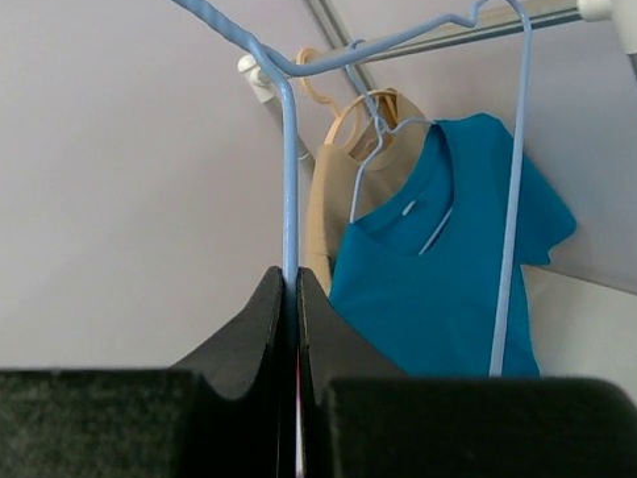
Pick the nearer of the surface at <32, 166> and the surface at <186, 158>.
surface at <32, 166>
Pick the nearer of the surface at <220, 175> and the surface at <585, 33>.
surface at <585, 33>
Pick the nearer of the surface at <75, 91> and the surface at <431, 382>.
surface at <431, 382>
Guess how far the surface at <40, 432> is from the lens. Use cm. A rough figure will do.
3
If you stretched a string from the surface at <585, 33> straight to the surface at <40, 432>, how long would it be (cm)? A rough figure will do.
64
What is the Euclidean distance between the surface at <75, 91> and the surface at <220, 175> (cm)? A rough figure will do.
24
